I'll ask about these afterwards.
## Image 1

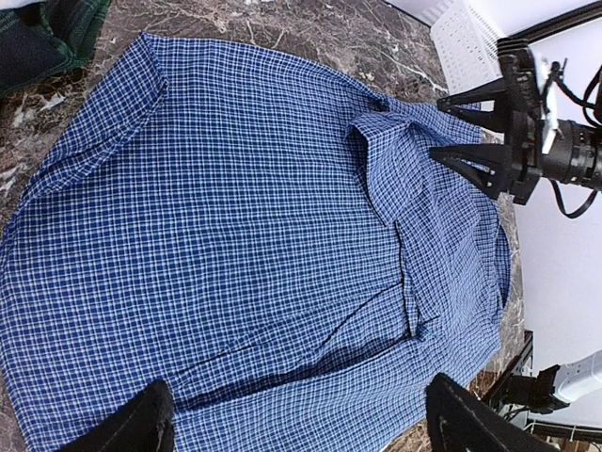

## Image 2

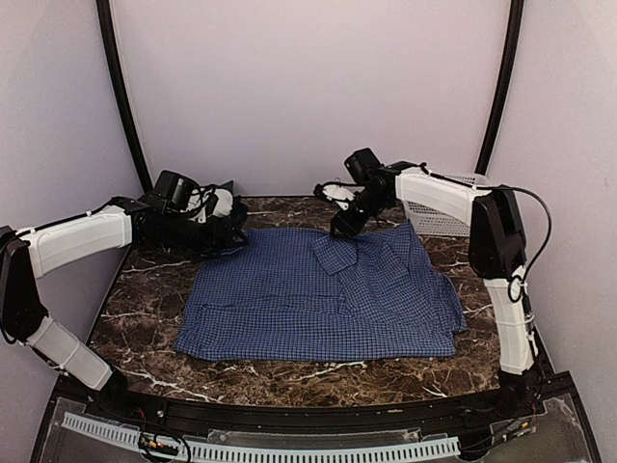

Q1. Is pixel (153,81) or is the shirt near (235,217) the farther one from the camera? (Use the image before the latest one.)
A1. The shirt near (235,217).

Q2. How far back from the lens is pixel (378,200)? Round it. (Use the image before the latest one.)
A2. 0.33 m.

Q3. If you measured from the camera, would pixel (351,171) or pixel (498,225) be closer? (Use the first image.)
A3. Pixel (351,171).

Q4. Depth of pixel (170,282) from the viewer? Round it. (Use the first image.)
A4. 0.22 m.

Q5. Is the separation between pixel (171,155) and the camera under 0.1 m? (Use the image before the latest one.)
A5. No.

